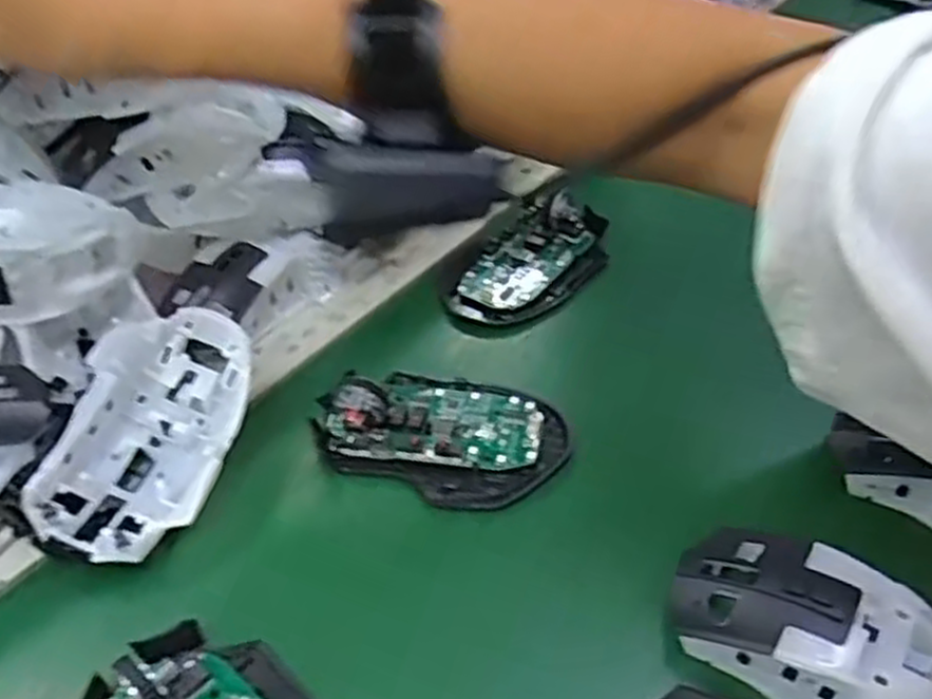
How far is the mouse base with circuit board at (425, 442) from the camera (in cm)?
38.6
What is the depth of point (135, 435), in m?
0.339
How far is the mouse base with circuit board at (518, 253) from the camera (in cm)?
48.4
